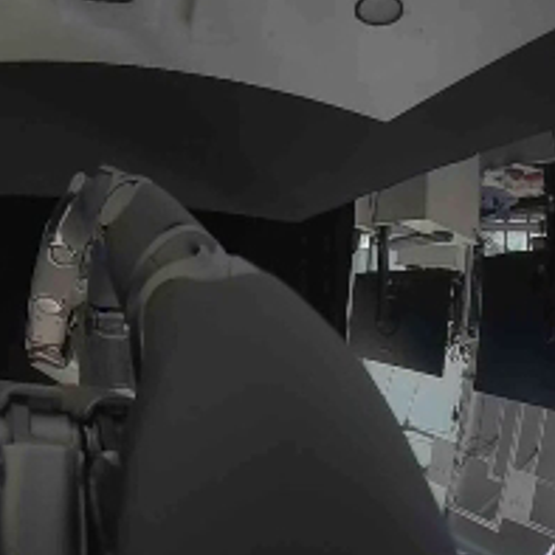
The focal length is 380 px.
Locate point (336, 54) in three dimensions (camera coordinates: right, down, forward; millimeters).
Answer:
(39, -104, 217)

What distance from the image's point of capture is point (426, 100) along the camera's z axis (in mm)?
260

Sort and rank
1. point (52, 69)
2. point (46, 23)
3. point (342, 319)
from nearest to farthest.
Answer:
point (46, 23), point (52, 69), point (342, 319)

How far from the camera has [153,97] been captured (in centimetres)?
28.0

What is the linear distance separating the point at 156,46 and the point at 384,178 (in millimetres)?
307

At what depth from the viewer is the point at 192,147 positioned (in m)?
0.39

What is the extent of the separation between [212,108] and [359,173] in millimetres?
201

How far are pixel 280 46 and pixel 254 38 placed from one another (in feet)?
0.05

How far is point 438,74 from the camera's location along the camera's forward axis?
222 millimetres

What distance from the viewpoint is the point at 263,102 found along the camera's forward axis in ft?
0.95

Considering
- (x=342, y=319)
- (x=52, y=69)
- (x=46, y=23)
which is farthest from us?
(x=342, y=319)

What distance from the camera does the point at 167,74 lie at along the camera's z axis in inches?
9.77

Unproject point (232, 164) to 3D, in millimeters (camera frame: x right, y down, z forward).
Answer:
(-49, -105, 437)

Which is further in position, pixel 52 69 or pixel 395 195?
pixel 395 195

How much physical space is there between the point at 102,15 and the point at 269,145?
22.2 centimetres

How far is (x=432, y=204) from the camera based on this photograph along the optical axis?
1.80 m

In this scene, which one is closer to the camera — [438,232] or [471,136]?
[471,136]

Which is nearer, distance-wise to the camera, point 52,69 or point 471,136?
point 52,69

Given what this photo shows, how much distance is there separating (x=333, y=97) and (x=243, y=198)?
32.8 cm

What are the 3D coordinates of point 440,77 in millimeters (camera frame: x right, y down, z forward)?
(106, -99, 225)

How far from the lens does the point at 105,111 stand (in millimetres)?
295

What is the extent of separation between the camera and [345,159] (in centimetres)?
39.8

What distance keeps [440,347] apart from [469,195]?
2.372 feet
